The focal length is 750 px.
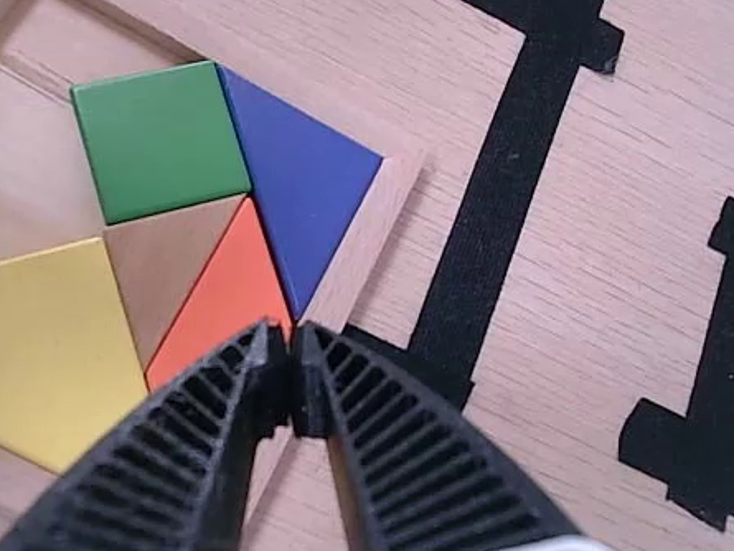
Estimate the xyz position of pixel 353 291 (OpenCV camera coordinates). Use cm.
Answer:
(-0.3, 0.4, 18.9)

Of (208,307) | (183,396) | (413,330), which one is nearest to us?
(183,396)

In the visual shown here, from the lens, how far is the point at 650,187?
22.1 centimetres

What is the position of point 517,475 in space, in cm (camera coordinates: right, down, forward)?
(1.8, 2.4, 9.3)

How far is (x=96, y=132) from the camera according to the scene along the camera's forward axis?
0.576ft

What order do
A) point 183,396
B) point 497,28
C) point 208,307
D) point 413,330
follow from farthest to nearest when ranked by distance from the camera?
point 497,28
point 413,330
point 208,307
point 183,396

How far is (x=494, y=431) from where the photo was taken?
7.59 inches

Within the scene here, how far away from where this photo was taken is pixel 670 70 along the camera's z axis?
0.761ft

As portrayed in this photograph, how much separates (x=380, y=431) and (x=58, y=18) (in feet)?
0.469

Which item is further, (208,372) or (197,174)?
(197,174)

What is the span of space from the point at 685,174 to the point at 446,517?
171 millimetres

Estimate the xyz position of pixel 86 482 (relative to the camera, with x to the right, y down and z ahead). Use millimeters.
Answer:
(-34, 25, 91)

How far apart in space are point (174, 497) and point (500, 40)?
17.2cm

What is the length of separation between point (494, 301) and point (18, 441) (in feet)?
0.390

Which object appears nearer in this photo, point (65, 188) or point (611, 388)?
point (65, 188)

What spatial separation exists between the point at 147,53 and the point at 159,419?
0.119m

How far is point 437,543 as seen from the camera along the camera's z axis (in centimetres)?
8.5

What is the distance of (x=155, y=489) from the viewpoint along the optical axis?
0.300 ft

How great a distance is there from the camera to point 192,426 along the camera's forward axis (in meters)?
0.104

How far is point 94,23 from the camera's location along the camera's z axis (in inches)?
7.38

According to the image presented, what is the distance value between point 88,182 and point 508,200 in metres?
0.111

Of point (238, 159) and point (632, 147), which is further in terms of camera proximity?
point (632, 147)

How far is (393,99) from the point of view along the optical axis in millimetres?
206
